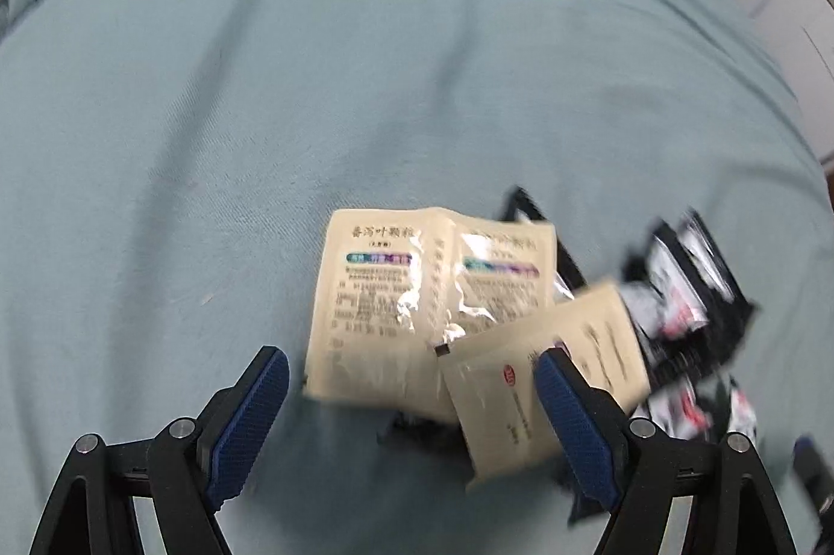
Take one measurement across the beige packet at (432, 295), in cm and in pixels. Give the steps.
Physical size: about 7.3 cm
Opposite edges: (415, 413), (446, 209)
Size in pixels = sqrt((446 - 415)^2 + (413 - 209)^2) = 206 px
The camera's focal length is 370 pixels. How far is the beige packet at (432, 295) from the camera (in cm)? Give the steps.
Distance = focal length * physical size / size in pixels = 370 * 7.3 / 206 = 13.1 cm
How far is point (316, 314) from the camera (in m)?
0.136
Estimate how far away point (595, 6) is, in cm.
22.9
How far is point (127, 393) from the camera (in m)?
0.116
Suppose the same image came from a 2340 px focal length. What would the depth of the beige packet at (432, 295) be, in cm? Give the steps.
Distance = focal length * physical size / size in pixels = 2340 * 7.3 / 206 = 82.9 cm
